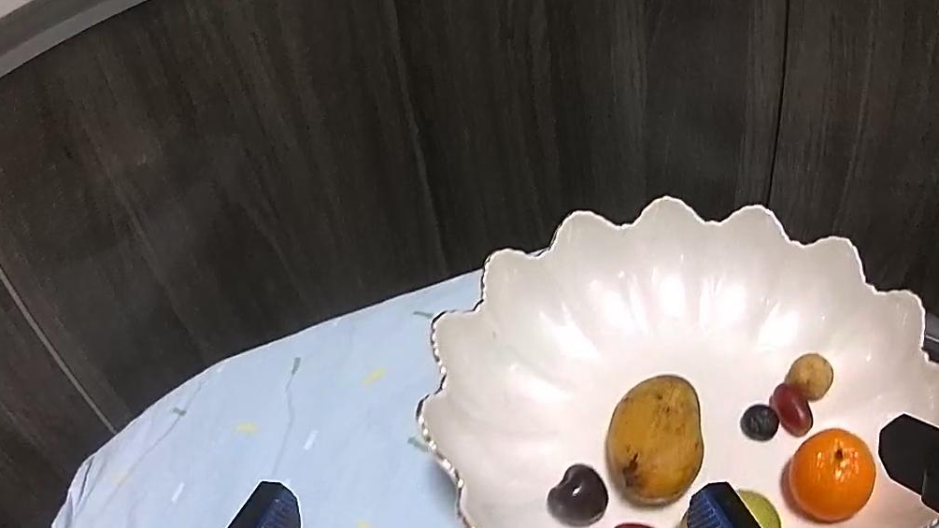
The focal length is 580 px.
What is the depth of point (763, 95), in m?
0.384
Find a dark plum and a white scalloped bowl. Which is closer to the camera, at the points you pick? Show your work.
Dark plum: pixel (577, 495), depth ≈ 26.5 cm
White scalloped bowl: pixel (594, 299), depth ≈ 36.1 cm
Compare the depths: 26.5 < 36.1
Answer: dark plum
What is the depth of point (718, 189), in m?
0.463
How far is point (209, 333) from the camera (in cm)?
47.2
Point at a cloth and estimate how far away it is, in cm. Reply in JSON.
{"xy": [277, 449], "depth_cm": 33.9}
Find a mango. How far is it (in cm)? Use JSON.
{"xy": [655, 439], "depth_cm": 26.4}
